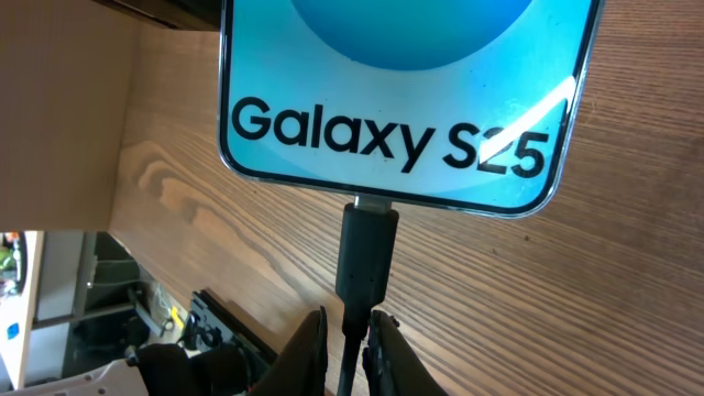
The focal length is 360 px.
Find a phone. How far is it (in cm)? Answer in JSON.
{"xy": [399, 99], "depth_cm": 6.8}
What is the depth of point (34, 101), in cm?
63.0
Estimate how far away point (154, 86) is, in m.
0.68
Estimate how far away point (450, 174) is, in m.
0.07
